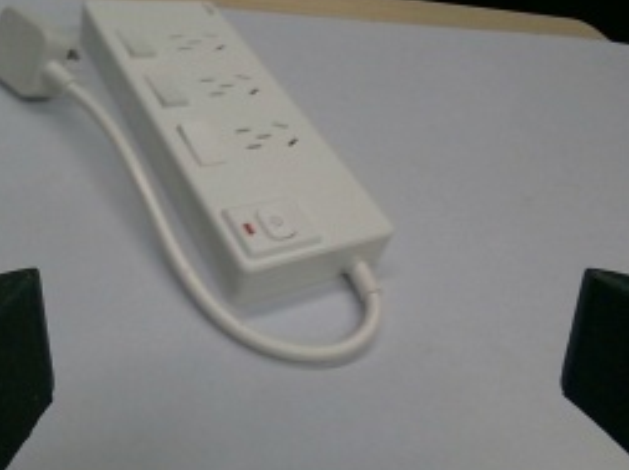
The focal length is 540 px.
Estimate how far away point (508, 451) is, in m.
0.228
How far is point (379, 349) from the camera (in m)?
0.243
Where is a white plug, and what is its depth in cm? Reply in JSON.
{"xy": [31, 50], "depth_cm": 26.7}
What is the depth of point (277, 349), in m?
0.223
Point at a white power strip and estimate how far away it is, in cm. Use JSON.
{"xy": [284, 217], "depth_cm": 24.1}
